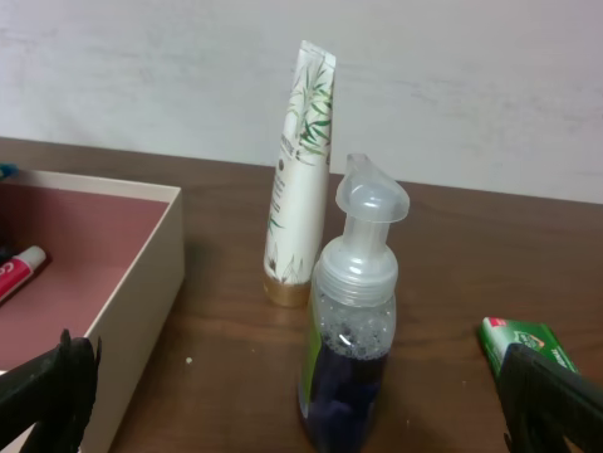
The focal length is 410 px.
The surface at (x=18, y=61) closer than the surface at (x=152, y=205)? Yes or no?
No

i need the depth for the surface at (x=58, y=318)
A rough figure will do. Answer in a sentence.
The z-distance from the camera to the surface at (x=58, y=318) is 12 inches.

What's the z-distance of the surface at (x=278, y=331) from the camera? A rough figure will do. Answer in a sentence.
From the viewpoint of this photo, the surface at (x=278, y=331) is 13 inches away.

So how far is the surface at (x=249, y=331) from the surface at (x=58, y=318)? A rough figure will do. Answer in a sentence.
Going straight from the surface at (x=249, y=331) to the surface at (x=58, y=318) covers 6 inches.

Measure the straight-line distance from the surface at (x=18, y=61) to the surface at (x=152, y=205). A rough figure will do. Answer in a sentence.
Measured point to point, the surface at (x=18, y=61) and the surface at (x=152, y=205) are 16 inches apart.

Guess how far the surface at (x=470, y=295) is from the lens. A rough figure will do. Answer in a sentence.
The surface at (x=470, y=295) sits 16 inches from the camera.

